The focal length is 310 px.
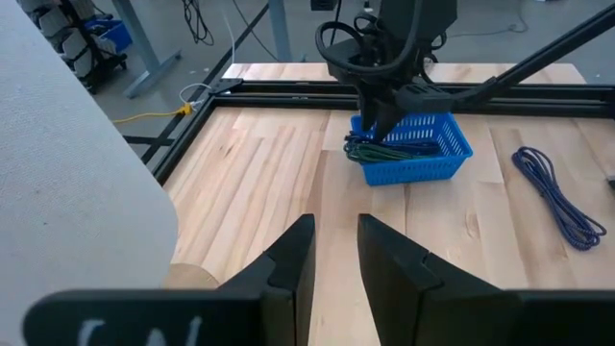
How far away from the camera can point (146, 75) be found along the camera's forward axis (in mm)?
2596

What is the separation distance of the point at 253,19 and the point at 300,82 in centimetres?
278.9

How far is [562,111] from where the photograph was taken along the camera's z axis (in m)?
0.525

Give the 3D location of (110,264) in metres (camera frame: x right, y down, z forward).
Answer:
(-0.111, 0.050, 0.172)

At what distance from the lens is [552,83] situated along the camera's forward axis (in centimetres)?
59.5

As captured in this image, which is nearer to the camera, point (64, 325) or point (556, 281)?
point (64, 325)

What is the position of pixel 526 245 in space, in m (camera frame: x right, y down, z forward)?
(0.265, 0.085, 0.377)

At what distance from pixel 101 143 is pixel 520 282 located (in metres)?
0.419

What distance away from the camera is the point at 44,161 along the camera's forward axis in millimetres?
134

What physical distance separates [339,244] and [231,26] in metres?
3.315

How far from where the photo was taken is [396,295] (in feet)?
0.232

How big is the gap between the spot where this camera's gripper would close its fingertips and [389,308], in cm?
3.8

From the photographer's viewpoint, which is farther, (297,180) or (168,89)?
(168,89)

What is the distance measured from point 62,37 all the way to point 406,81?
117.39 inches

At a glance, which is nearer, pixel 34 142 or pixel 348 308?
pixel 34 142

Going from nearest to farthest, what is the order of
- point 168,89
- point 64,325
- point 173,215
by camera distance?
1. point 64,325
2. point 173,215
3. point 168,89

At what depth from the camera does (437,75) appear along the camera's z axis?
654 mm

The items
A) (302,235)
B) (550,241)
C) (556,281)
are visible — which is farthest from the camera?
(550,241)

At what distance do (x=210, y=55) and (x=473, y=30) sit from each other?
2331 mm

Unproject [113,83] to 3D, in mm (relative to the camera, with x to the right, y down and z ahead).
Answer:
(-1710, -807, 2687)

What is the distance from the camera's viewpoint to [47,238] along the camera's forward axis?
0.138 m

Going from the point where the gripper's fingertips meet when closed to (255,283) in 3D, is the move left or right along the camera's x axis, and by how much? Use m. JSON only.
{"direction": "left", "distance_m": 0.021}

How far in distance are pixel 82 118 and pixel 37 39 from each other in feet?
0.122

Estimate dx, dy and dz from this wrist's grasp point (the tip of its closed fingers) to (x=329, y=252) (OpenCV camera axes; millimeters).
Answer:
(14, 79, 291)

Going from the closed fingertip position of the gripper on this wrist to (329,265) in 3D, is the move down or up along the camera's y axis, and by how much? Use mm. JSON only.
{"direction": "down", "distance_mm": 93}

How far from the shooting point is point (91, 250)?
0.159m

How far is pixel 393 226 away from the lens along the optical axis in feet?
1.367
